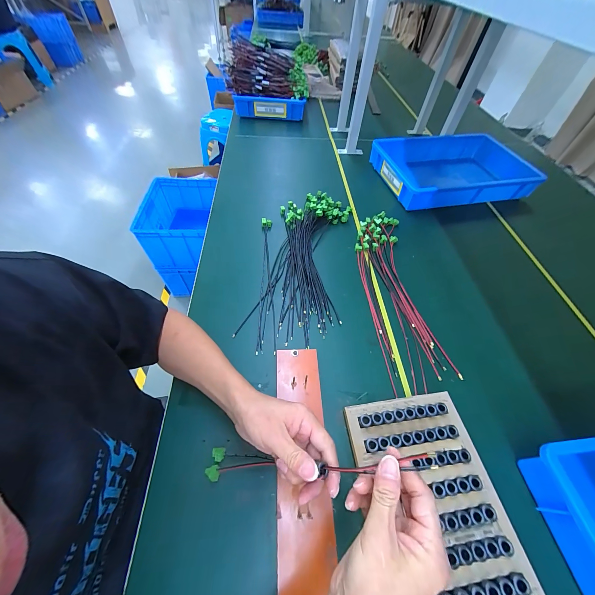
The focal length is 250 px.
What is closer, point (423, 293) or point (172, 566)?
point (172, 566)

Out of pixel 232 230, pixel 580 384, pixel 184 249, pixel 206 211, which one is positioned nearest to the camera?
pixel 580 384

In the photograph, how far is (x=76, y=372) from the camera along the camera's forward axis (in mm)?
249

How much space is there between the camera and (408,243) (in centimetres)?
64.1

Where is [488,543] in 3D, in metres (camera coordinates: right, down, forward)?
(0.228, 0.293, 0.302)

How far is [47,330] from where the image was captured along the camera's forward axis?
0.23m

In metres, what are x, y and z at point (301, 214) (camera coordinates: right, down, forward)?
(0.010, -0.212, 0.647)

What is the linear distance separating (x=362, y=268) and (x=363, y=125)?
805 mm

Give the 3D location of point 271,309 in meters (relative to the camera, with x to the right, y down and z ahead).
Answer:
(-0.054, 0.024, 0.514)

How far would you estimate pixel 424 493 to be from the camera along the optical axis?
0.761 ft

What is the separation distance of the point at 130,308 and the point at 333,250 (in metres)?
0.43

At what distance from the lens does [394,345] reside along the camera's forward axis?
1.586 ft

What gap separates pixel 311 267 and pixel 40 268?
422 mm

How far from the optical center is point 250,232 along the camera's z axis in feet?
2.58

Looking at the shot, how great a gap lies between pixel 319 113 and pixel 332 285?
2.679 feet

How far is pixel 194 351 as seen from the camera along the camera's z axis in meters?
0.38

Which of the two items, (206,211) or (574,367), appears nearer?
(574,367)

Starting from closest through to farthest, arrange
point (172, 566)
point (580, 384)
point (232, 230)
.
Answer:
point (172, 566) → point (580, 384) → point (232, 230)

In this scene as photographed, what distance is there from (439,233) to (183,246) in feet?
2.97

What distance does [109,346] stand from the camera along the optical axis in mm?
302

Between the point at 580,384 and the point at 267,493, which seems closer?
the point at 267,493

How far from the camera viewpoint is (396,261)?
61.7cm

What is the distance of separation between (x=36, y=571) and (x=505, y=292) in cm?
77.9
